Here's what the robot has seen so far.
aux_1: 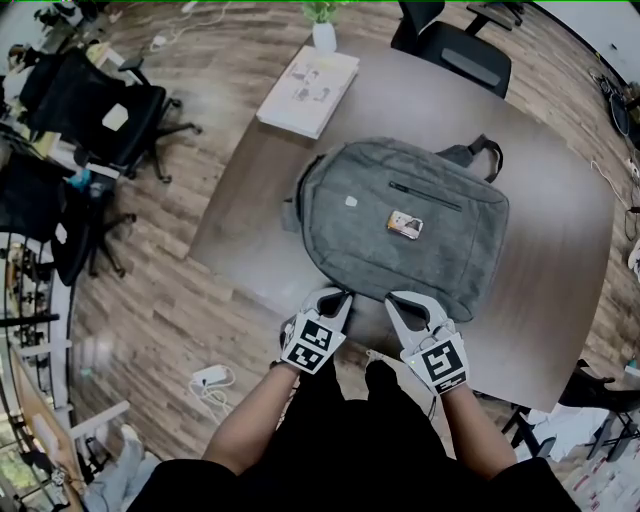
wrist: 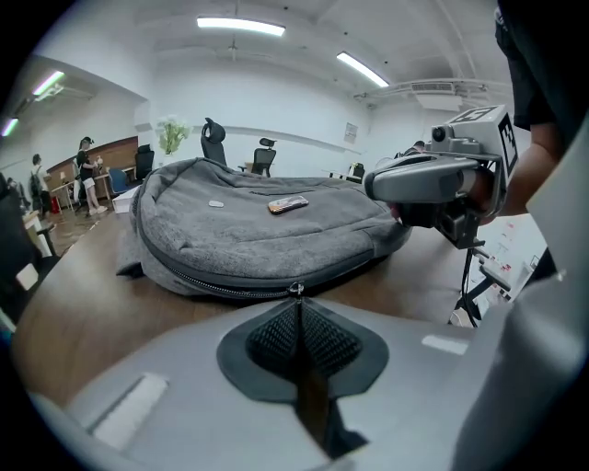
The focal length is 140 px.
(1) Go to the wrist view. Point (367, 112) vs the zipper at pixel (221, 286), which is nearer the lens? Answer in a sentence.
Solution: The zipper at pixel (221, 286) is closer.
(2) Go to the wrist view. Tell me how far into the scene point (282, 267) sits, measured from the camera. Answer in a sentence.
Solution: It's roughly 0.10 meters from the lens.
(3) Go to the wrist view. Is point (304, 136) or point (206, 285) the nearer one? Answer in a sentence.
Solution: Point (206, 285) is closest.
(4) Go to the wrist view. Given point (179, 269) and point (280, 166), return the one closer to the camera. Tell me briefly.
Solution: Closer: point (179, 269)
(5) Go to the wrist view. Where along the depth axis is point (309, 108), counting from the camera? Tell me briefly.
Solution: 2.65 meters from the camera.
